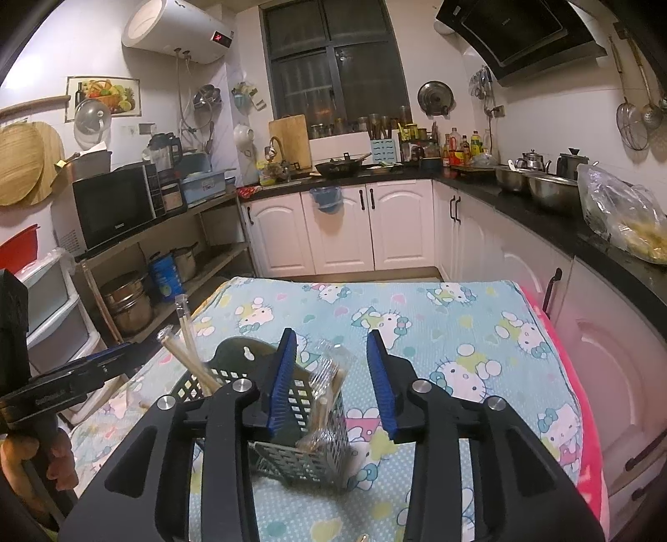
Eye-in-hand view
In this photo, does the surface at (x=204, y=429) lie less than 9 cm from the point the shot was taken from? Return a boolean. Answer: True
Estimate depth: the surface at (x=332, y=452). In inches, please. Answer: Approximately 6.8 in
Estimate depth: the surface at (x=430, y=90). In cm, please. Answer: Approximately 147.7 cm
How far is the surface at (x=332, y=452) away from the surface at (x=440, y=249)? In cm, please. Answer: Approximately 146.9 cm
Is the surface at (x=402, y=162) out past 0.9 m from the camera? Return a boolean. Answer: True
